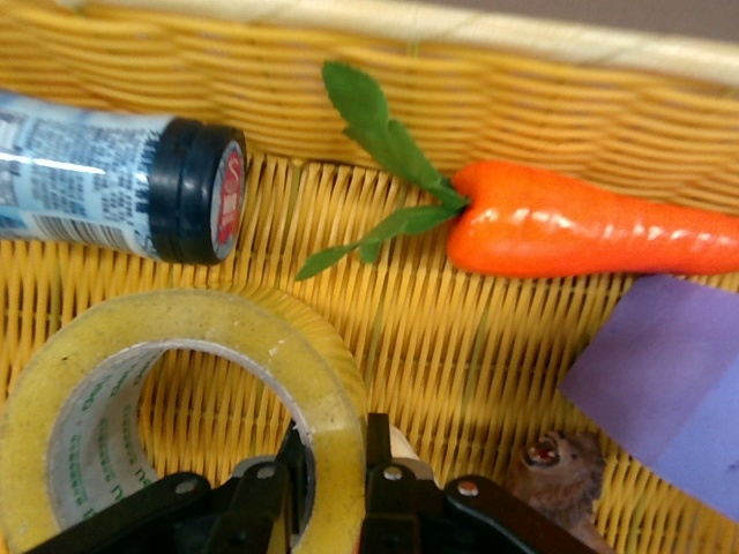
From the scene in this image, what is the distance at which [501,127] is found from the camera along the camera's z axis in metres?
0.144

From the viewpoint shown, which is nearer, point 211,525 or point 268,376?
point 211,525

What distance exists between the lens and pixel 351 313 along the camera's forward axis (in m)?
0.188

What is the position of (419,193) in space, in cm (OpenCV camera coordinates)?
(1.9, -3.4, 17.8)

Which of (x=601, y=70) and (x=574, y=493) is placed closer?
(x=601, y=70)

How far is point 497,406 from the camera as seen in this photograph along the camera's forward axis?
0.198 meters

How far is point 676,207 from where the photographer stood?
0.166 meters

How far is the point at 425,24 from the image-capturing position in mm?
113

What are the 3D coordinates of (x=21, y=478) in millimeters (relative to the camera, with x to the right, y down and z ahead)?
(-104, 59, 131)

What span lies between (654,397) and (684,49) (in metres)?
0.104

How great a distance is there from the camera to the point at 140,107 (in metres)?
0.151

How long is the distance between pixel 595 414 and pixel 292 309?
117 mm

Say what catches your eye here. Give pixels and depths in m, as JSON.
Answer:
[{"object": "tape", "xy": [173, 381], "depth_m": 0.191}]

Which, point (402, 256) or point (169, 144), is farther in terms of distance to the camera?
point (402, 256)

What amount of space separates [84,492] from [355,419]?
0.096 metres

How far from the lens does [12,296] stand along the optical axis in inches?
7.18

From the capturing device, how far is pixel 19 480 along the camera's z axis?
131mm

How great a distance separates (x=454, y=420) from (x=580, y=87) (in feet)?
0.454
